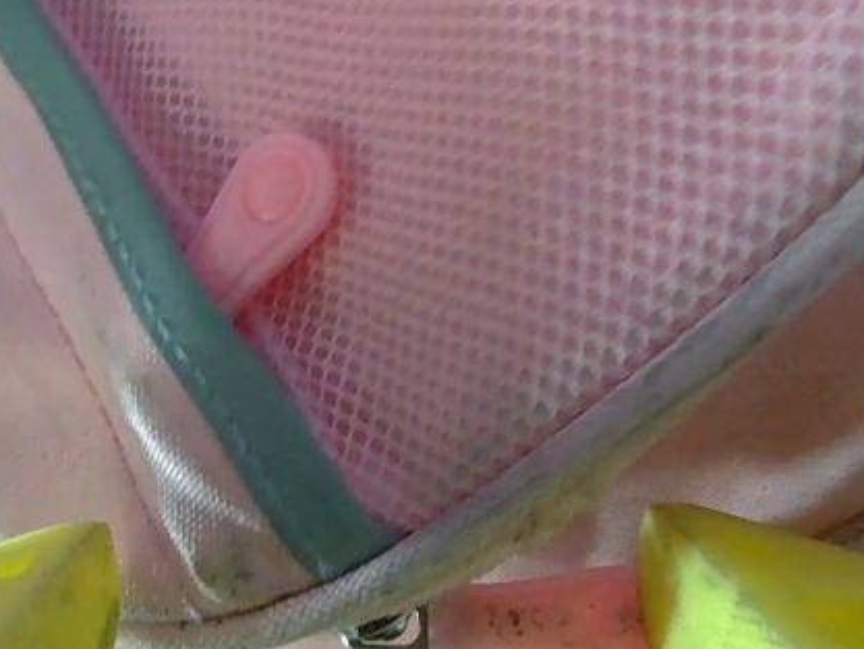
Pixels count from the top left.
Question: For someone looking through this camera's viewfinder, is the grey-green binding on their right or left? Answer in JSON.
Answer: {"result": "left"}

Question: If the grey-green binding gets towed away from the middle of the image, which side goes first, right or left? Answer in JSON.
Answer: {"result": "left"}

